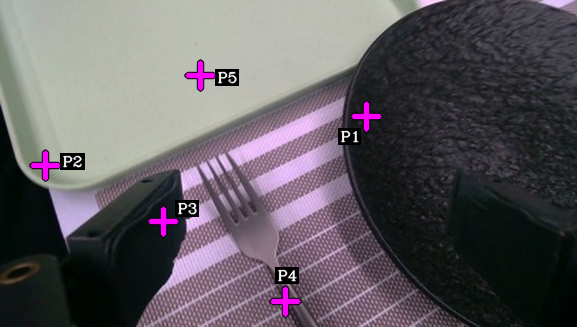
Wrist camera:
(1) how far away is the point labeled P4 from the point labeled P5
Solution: 5.8 inches
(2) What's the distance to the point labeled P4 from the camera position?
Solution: 6.1 inches
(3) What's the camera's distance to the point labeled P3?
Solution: 3.2 inches
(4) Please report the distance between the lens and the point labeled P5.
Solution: 7.6 inches
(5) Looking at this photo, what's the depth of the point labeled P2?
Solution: 6.7 inches
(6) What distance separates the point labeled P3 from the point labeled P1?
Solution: 5.0 inches
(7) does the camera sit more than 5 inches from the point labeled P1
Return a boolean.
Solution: true
